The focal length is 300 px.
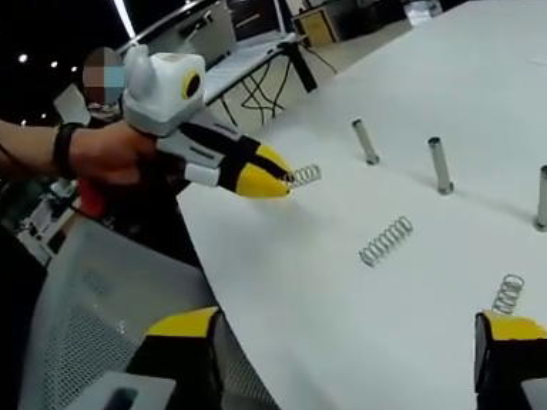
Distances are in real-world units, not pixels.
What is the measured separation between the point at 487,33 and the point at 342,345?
71.0cm

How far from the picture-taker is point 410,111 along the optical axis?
0.390 metres

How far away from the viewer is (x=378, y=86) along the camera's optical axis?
1.709ft

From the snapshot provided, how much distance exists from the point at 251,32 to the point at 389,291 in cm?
67.9

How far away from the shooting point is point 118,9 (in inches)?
156.91

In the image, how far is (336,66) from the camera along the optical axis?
136.28 inches

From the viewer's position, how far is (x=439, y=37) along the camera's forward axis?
58.3 cm

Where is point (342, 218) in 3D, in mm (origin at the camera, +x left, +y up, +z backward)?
(-72, -14, -310)

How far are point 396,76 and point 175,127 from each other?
0.444m

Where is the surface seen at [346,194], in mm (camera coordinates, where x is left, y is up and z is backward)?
(-83, 12, -334)

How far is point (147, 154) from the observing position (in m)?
0.281

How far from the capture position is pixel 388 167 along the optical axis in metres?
0.329

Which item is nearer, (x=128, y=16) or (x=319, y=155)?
(x=319, y=155)

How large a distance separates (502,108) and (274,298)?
356 millimetres

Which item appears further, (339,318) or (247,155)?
(247,155)

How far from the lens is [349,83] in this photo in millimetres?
605

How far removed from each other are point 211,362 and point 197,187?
21.53 inches

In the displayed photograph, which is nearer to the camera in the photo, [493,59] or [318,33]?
[493,59]

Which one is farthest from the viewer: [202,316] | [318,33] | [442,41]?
[318,33]

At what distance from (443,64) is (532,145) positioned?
12.54 inches

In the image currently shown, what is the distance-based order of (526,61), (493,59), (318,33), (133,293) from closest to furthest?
(133,293)
(526,61)
(493,59)
(318,33)

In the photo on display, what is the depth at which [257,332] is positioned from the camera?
0.261 metres

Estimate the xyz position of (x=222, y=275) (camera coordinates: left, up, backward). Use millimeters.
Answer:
(62, -83, -350)
